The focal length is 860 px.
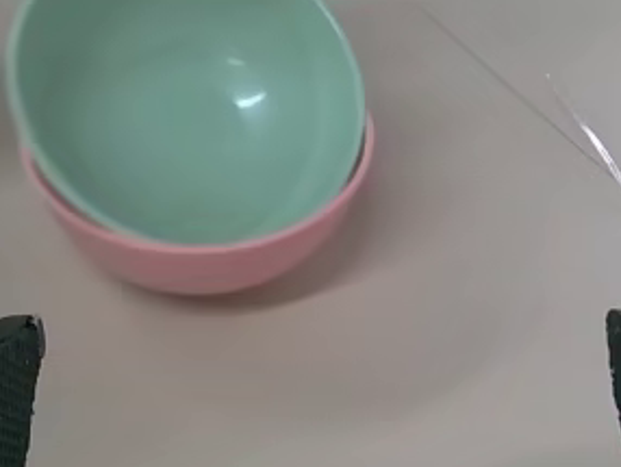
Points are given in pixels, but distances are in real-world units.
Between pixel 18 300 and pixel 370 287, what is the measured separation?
5.53 inches

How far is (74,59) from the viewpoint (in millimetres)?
326

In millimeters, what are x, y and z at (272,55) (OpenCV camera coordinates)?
(-17, -76, 363)

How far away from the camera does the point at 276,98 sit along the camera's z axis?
364mm

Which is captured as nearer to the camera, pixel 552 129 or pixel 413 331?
pixel 413 331

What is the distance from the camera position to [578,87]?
0.473m

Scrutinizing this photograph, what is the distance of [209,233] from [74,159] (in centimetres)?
5.9

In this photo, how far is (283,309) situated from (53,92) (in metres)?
0.122

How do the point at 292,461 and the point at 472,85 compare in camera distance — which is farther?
the point at 472,85

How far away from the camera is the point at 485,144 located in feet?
1.407

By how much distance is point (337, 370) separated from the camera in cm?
32.0

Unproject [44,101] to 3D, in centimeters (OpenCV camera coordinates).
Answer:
(-9.9, -4.9, 31.0)

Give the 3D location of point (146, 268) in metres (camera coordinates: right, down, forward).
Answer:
(-0.058, 0.012, 0.297)

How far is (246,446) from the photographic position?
0.960 ft

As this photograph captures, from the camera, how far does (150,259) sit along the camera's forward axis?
29.1 cm

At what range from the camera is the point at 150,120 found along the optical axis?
1.143ft

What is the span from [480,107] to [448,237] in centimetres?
10.1

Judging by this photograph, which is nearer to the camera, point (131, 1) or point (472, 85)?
point (131, 1)

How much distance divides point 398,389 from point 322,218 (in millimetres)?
73

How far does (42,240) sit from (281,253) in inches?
4.51

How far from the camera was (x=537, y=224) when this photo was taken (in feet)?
1.288
